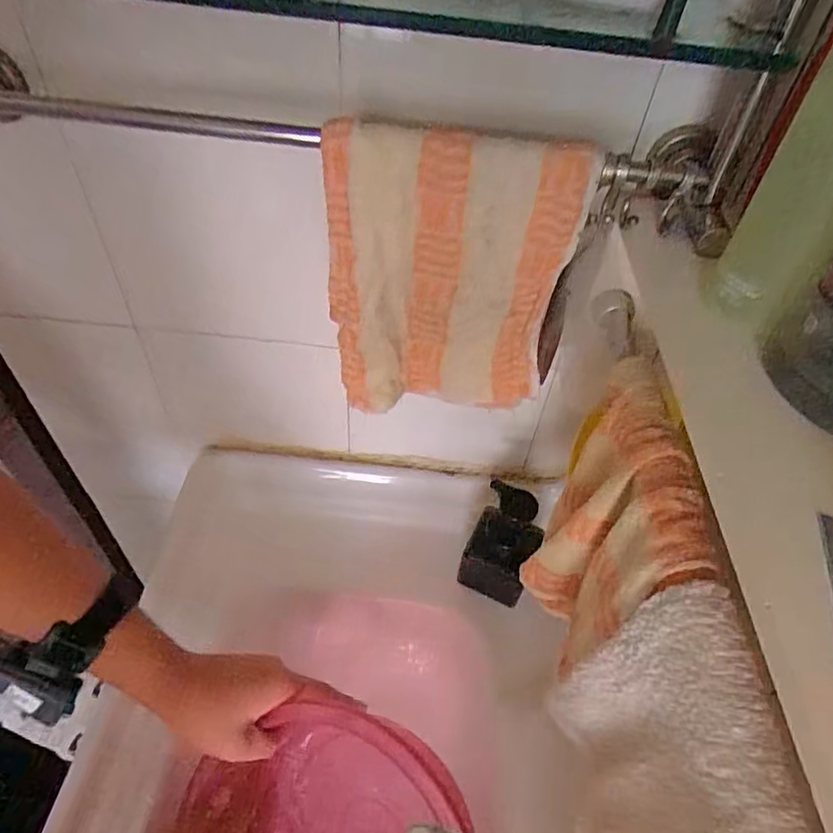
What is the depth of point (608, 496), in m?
0.342
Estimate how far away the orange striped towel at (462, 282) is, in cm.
37.9
